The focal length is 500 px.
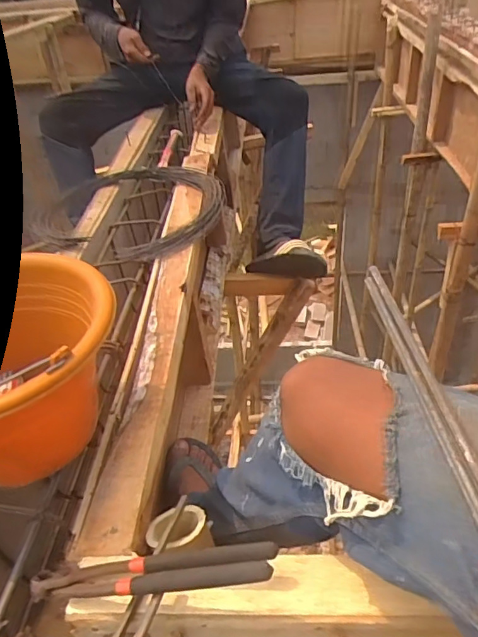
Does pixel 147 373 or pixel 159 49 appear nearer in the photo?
pixel 147 373

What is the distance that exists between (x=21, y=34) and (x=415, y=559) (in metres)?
2.75

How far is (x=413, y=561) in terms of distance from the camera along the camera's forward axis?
1.154 feet

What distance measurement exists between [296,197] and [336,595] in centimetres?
104.8

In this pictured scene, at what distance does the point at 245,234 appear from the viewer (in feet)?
7.26

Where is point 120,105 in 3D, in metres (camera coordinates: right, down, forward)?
(-0.303, -0.544, 1.265)

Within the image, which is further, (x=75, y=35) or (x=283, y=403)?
(x=75, y=35)

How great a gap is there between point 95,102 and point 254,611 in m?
1.24

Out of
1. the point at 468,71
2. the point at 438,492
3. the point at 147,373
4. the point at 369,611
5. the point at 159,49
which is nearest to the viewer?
the point at 438,492

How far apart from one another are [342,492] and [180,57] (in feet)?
4.22

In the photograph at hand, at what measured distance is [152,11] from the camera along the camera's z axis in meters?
1.27

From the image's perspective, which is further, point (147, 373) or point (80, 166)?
point (80, 166)

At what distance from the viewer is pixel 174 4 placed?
127.8cm

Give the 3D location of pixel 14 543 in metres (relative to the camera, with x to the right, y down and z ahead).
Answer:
(-0.269, 0.269, 0.594)

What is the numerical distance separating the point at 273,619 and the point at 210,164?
0.92 m

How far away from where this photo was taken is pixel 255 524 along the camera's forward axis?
0.52 metres

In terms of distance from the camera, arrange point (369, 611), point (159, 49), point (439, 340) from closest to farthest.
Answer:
point (369, 611) < point (159, 49) < point (439, 340)

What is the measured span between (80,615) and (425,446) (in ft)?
1.06

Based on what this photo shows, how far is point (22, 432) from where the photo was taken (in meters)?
0.49

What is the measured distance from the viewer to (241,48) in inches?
55.05

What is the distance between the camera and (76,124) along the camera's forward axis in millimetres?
1290

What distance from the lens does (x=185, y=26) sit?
1291 millimetres

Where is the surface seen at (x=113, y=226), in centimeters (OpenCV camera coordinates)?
(-24.3, -17.8, 96.5)
